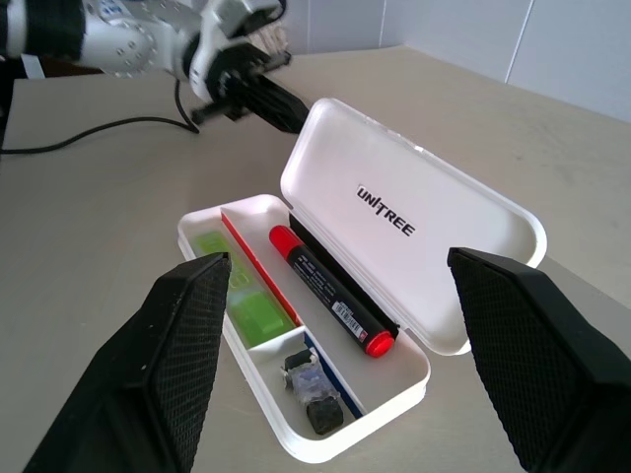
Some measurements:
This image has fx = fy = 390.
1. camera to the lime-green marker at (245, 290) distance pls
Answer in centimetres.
~27.1 cm
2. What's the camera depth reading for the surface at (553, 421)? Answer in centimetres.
~6.2 cm
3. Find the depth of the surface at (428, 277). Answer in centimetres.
~22.7 cm
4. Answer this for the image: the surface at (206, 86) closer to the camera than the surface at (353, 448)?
No
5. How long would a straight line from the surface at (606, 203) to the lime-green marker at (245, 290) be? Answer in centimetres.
~34.4 cm
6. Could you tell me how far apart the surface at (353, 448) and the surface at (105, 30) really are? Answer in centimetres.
~34.7 cm
